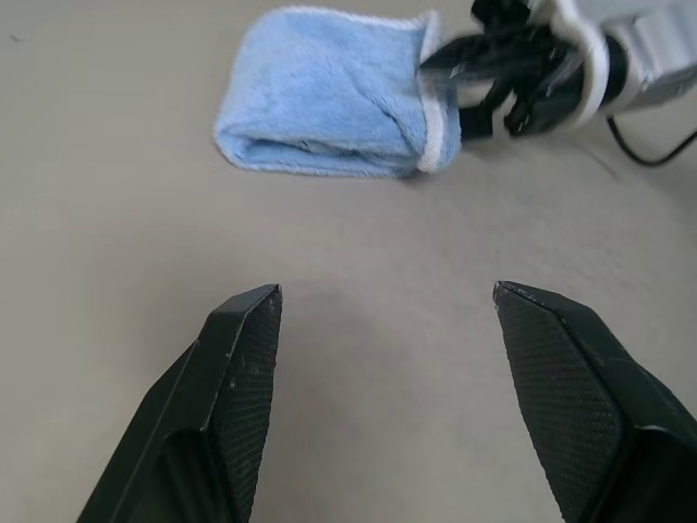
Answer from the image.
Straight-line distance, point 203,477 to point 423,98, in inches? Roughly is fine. Estimated: 9 in.
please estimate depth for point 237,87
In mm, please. I'd estimate 255 mm.
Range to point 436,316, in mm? The camera is 216 mm from point 436,316.
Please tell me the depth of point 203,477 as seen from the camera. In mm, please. I'd say 62 mm.
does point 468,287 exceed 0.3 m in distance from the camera no
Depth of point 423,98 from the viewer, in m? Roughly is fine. It's 0.25 m away.
